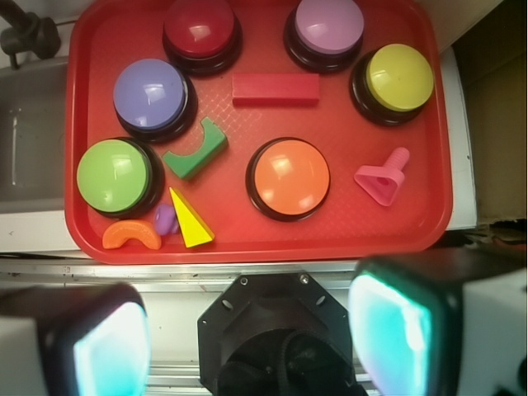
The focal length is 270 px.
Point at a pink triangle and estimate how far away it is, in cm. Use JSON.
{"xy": [379, 181], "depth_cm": 27.5}
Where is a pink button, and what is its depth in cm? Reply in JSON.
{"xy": [329, 25], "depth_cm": 27.0}
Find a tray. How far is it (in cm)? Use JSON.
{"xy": [429, 165], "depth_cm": 29.4}
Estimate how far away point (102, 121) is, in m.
0.301
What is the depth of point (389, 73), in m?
0.264
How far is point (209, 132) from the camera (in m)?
0.268
